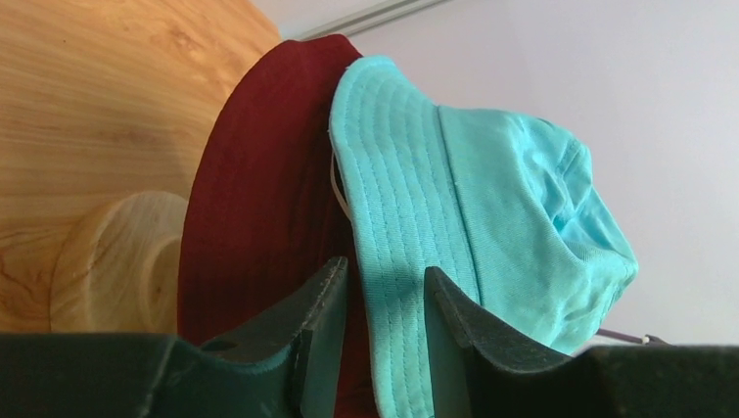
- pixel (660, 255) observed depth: 0.77 meters.
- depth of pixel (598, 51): 0.77 meters.
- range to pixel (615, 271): 0.17 meters.
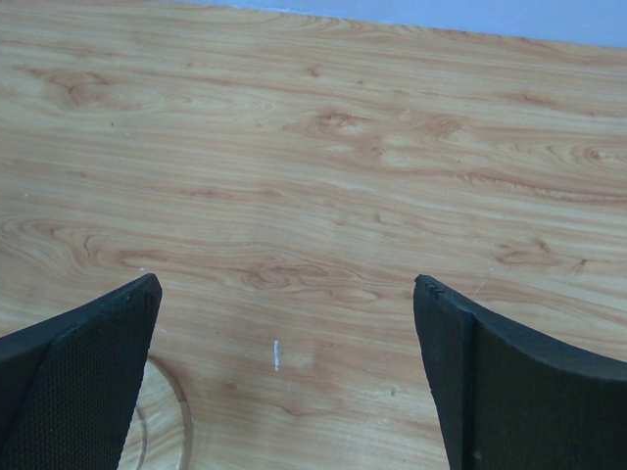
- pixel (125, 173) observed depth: 0.45 meters.
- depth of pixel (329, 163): 0.45 meters.
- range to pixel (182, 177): 0.45 meters.
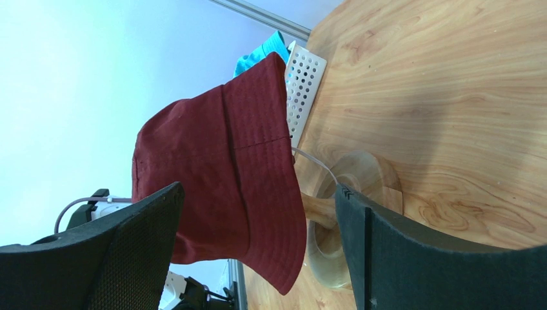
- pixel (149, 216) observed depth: 0.11 meters.
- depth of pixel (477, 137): 0.20 meters.
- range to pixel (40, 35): 0.77 meters.
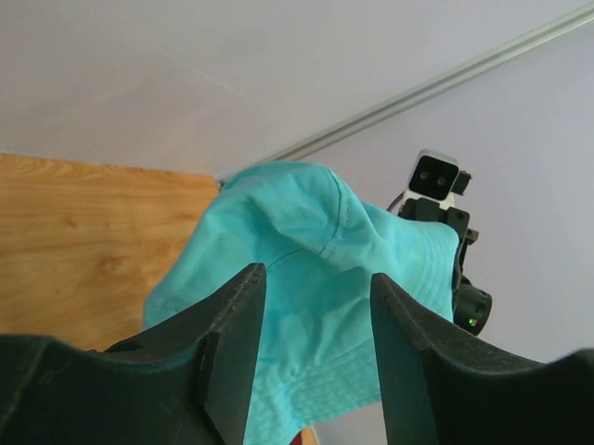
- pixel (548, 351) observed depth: 0.77 meters.
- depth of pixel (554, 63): 0.73 meters.
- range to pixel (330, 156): 0.89 meters.
